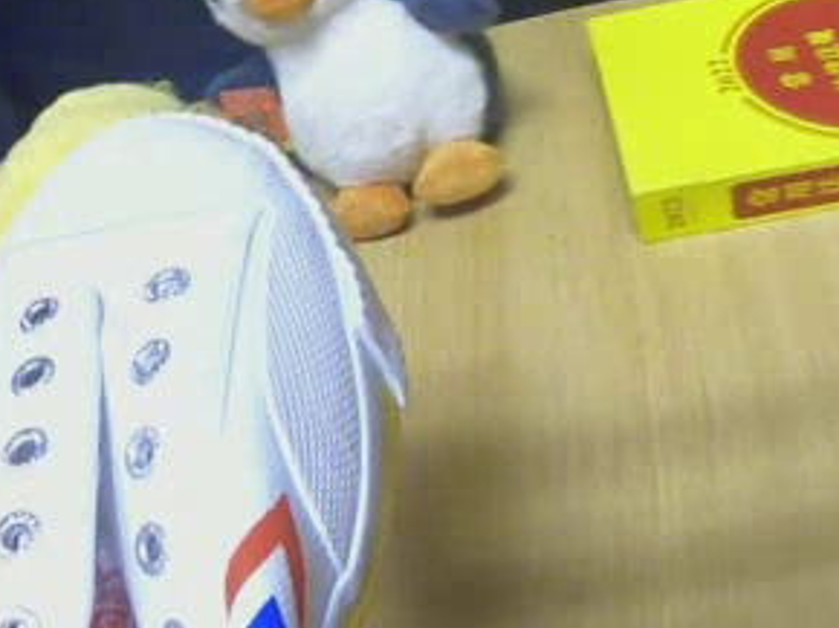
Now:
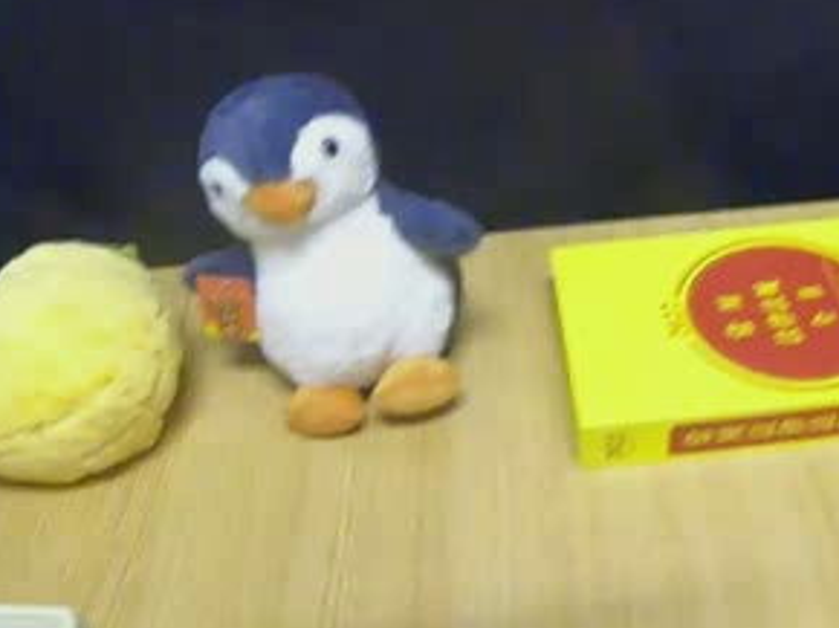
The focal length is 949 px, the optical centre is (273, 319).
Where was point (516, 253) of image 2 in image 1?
[551, 30]
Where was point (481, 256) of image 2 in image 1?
[512, 34]
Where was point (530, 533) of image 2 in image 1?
[596, 317]
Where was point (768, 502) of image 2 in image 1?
out of view
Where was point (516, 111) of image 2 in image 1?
out of view
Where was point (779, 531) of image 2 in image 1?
out of view
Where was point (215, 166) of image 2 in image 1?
out of view
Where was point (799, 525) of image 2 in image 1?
out of view
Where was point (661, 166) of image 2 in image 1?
out of view
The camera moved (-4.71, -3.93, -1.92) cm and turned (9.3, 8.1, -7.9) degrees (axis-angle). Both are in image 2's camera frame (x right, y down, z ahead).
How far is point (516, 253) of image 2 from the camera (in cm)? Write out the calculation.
Same point in image 1: (551, 30)
Lens distortion: too large to triangulate
Depth: about 64.8 cm
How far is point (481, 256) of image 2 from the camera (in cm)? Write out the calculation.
Same point in image 1: (512, 34)
Lens distortion: too large to triangulate
Depth: about 65.9 cm
